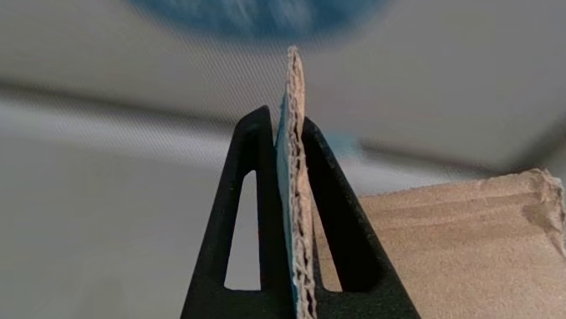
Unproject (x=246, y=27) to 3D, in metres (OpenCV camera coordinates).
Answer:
(-0.013, -0.046, 0.189)

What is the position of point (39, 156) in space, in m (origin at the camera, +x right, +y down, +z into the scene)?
(-0.099, -0.001, 0.213)

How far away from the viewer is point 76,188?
23.3cm

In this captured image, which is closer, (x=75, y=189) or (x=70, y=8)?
(x=70, y=8)

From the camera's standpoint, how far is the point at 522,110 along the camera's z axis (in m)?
0.236

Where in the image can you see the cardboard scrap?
(487, 295)

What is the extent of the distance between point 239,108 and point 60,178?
0.083 metres

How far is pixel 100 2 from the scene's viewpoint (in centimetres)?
17.4

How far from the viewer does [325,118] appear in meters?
0.230

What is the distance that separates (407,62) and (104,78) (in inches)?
4.56

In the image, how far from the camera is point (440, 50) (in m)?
0.207

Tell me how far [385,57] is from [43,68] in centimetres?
12.9

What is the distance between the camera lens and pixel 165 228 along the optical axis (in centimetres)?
26.7

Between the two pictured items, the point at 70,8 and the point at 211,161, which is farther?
the point at 211,161

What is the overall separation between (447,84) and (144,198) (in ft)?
0.453

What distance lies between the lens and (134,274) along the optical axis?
11.99 inches

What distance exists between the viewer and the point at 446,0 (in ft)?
0.613
